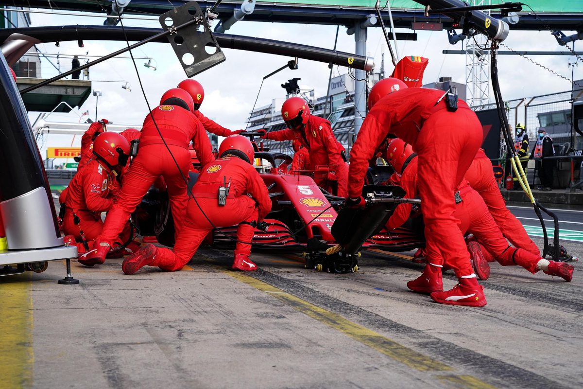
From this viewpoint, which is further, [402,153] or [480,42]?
[480,42]

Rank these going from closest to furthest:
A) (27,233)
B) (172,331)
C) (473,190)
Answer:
(172,331) → (27,233) → (473,190)

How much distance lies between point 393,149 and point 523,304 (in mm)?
2442

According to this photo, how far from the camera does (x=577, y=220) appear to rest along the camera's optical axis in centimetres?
1255

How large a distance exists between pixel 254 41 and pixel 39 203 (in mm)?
3740

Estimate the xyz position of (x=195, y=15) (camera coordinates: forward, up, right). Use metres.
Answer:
(5.11, 1.48, -0.80)

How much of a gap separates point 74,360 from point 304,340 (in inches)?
46.8

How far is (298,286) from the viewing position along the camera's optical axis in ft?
17.1

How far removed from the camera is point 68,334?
3.39 meters

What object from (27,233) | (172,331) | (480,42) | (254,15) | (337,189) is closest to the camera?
(172,331)

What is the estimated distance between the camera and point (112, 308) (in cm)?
409

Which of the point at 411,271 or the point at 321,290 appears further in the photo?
the point at 411,271

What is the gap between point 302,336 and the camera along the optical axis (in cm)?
346

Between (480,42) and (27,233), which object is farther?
(480,42)

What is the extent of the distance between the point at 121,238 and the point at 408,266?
341 centimetres

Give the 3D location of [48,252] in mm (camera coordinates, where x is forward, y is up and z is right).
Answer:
(4586, -427, -1801)

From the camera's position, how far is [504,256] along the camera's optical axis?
5.77 meters

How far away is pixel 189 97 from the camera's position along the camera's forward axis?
7.37 m

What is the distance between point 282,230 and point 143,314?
279 cm

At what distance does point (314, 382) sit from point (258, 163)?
7839mm

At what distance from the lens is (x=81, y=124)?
28.9 m

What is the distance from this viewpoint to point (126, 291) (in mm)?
4738

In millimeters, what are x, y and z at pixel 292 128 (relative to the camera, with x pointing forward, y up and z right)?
(9555, 1018, 11)
